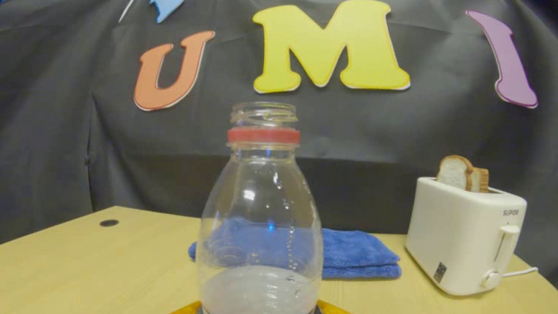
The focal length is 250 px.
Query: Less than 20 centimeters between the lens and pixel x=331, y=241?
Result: no
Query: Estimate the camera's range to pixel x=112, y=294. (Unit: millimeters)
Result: 213 millimeters
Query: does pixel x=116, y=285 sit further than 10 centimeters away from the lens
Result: yes
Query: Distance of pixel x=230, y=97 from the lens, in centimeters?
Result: 59.7 centimeters
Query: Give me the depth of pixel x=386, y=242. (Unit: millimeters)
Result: 440 millimeters
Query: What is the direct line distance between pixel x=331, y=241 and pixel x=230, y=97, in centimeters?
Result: 45.4 centimeters
